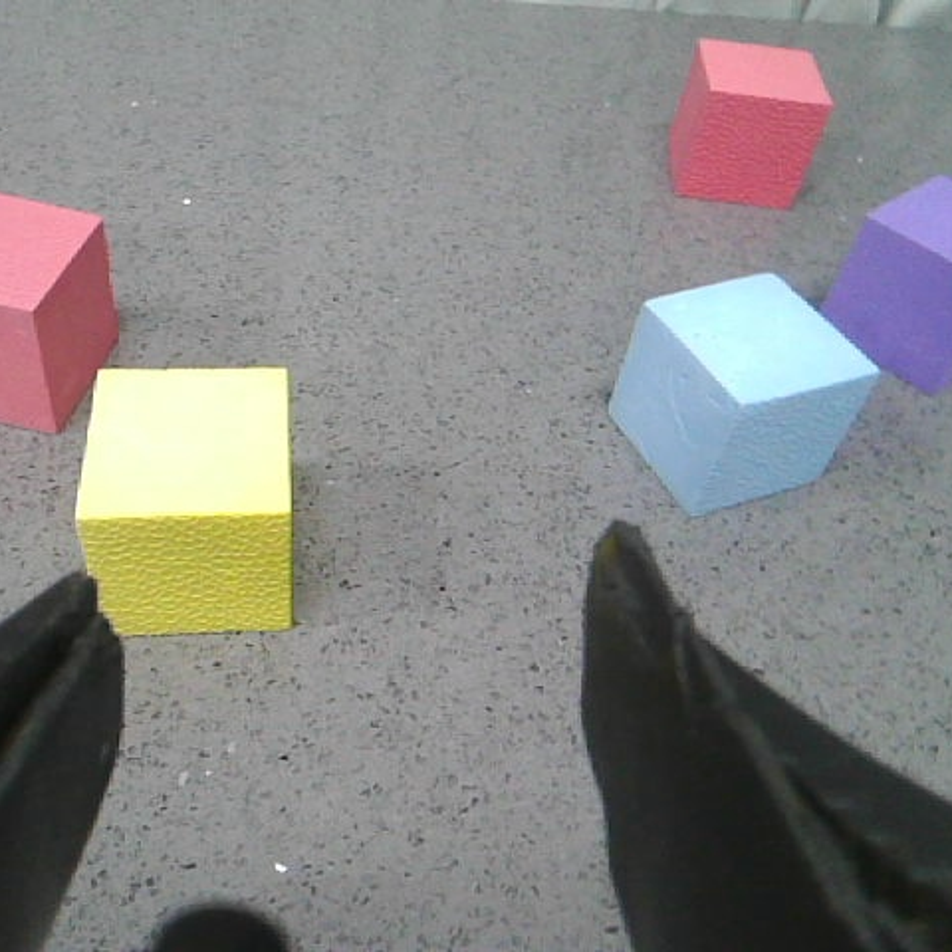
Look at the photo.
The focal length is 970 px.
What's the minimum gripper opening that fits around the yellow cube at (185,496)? About 5.9cm across.
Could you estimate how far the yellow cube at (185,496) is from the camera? It's about 27.6cm away.
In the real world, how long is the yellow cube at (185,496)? I make the yellow cube at (185,496) about 8.3cm.
